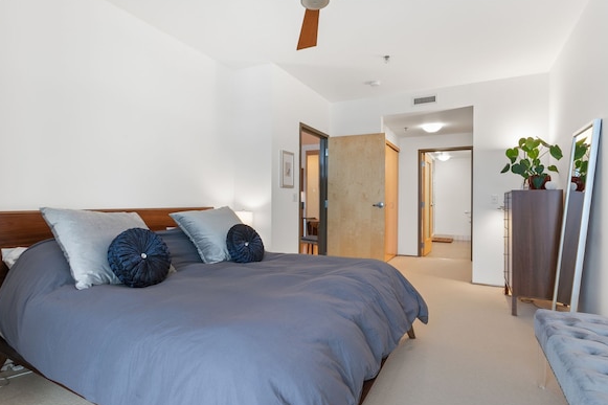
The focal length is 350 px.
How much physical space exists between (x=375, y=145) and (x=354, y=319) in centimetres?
383

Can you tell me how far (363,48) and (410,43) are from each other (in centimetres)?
46

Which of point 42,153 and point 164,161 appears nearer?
point 42,153

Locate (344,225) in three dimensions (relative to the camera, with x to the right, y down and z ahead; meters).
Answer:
(0.61, 0.35, 5.25)

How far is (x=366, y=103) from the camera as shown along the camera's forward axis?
5.26m

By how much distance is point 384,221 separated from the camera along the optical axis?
197 inches

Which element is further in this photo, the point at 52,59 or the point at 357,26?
the point at 357,26

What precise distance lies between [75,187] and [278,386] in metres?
2.23

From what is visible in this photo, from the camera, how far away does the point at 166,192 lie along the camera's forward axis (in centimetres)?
321

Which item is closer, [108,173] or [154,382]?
[154,382]

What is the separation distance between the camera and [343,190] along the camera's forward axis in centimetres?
528

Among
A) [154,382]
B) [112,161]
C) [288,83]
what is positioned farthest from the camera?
[288,83]

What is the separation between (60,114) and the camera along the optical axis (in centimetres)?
240

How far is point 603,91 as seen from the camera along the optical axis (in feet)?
8.21

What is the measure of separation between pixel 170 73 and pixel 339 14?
5.40ft

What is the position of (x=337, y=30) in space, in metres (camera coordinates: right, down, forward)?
(0.30, -1.56, 3.18)

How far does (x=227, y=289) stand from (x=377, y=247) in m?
3.55

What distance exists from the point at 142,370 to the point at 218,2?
2651 mm

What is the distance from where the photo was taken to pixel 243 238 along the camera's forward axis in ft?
8.67

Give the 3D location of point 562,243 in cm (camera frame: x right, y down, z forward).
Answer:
(220, 35, 302)

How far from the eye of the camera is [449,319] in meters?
3.16

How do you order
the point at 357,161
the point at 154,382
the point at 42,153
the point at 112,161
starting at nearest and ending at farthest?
the point at 154,382, the point at 42,153, the point at 112,161, the point at 357,161

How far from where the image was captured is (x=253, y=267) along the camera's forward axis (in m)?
2.40
